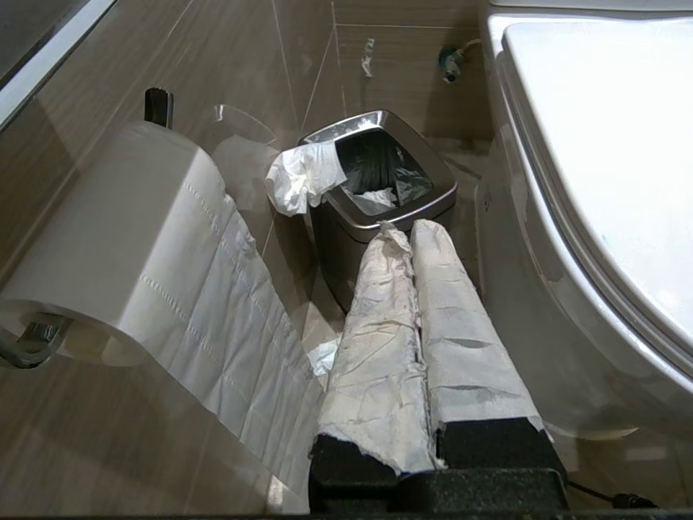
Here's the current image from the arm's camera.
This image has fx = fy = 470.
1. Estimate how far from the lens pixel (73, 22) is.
5.1in
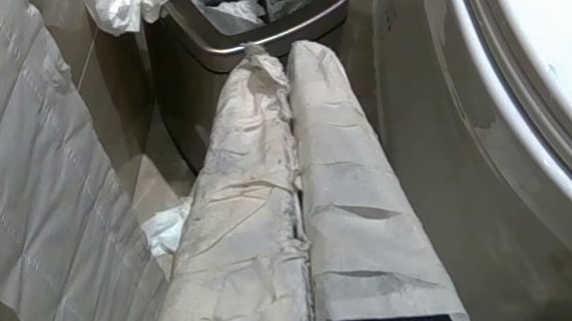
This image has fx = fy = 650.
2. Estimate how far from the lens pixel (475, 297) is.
29.0in
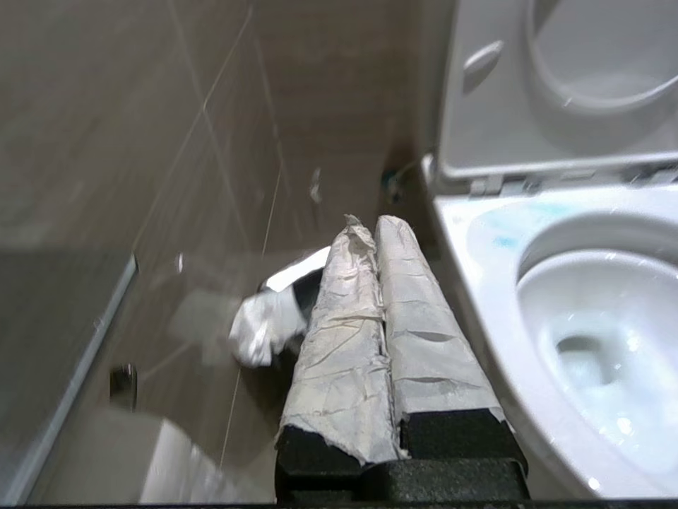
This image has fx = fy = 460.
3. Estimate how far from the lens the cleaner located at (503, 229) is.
23.4in
